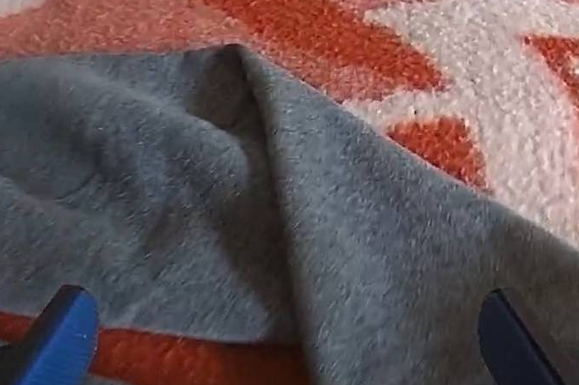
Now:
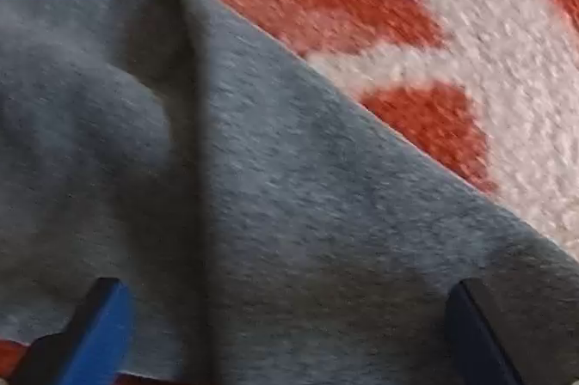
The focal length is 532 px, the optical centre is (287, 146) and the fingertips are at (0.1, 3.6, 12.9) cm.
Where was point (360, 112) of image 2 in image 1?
[388, 142]
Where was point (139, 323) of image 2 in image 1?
[235, 304]
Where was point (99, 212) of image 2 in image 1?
[195, 226]
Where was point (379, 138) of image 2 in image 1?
[403, 159]
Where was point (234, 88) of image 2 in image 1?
[294, 128]
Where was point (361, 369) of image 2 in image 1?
[402, 316]
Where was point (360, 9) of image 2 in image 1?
[379, 65]
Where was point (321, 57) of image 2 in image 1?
[352, 103]
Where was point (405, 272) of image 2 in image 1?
[428, 248]
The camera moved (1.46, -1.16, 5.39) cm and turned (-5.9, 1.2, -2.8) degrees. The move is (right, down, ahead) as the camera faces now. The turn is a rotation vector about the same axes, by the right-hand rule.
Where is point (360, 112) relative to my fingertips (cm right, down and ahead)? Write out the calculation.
In image 1: (388, 142)
Lens distortion: small
With the camera's turn undone = (388, 142) rotated by (5.9, -1.2, 2.8) degrees = (378, 92)
Parallax in y = 92 - 112 = -20 px
Pixels from centre = 92 - 146 = -54 px
Depth = (focal length × move down - pixels from centre × move ahead) / parallax = (532 × (-1.16) - (-54) × 5.39) / (-20) = (-617.12 - (-291.06)) / (-20) = -326.06 / (-20) = 16.3 cm
Right of the camera = (x - centre x) × depth / focal length = (360 - 287) × 16.3 / 532 = 2.2 cm
Down from the camera = (y - centre y) × depth / focal length = (112 - 146) × 16.3 / 532 = -1.0 cm
Offset = (right, down, depth) - fingertips = (2.2, -1.0, 16.3) - (0.1, 3.6, 12.9) = (2.1, -4.6, 3.4) cm
Between the fingers? no
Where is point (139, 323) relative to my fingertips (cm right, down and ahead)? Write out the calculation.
In image 1: (235, 304)
Lens distortion: too large to triangulate
Estimated depth ≈ 12.7 cm
Right of the camera ≈ -3.8 cm
Down from the camera ≈ 4.5 cm
Offset = (right, down, depth) - fingertips = (-3.8, 4.5, 12.7) - (0.1, 3.6, 12.9) = (-3.9, 0.9, -0.2) cm
Between the fingers? maybe
